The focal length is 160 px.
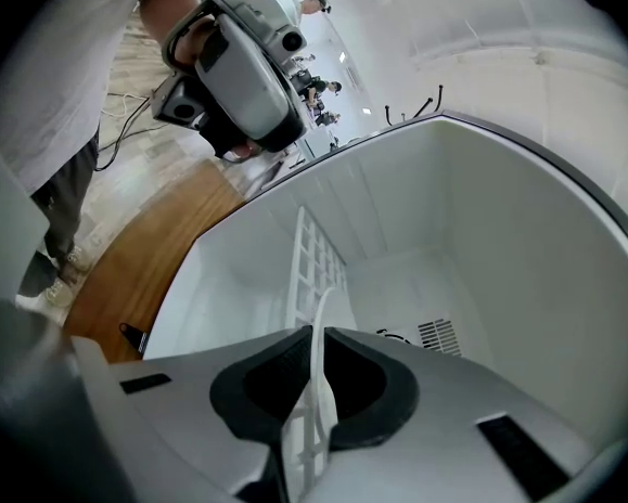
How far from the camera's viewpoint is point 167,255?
285 millimetres

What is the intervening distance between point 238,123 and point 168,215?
39.0 cm

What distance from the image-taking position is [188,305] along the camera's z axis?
23.2cm

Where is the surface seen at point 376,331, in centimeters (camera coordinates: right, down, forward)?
(10.1, 13.0, 24.4)

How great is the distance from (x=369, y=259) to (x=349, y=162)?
0.616 ft

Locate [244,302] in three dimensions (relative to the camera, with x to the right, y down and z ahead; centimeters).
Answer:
(-15.0, 11.3, 33.5)

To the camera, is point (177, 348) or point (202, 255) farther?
point (202, 255)

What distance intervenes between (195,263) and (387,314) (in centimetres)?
35.5

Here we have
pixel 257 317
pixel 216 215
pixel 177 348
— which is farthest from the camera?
pixel 216 215

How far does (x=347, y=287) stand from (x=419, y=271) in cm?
13.3

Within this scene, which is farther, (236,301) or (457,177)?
(236,301)

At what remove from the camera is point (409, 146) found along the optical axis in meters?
0.15

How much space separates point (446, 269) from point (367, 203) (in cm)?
18.3

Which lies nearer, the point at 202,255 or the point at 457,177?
the point at 457,177

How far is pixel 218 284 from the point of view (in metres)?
0.30

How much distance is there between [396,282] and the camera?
0.27 m

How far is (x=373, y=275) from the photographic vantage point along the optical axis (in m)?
0.29

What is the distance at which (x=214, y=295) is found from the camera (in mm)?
282

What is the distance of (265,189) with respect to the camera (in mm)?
223

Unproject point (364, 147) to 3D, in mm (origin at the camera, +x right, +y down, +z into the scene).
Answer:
(57, -115, 159)

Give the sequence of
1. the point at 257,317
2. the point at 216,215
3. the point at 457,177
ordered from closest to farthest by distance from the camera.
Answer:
the point at 457,177 < the point at 257,317 < the point at 216,215

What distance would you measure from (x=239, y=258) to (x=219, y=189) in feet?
1.07

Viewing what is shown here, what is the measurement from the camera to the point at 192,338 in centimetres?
21.4
